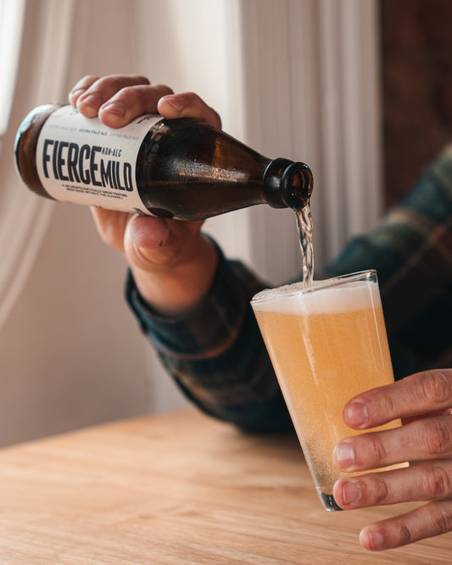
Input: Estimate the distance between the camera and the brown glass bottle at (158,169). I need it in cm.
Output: 68.4
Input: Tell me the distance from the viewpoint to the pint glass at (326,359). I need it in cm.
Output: 62.7
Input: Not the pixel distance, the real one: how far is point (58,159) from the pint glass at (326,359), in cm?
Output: 22.9
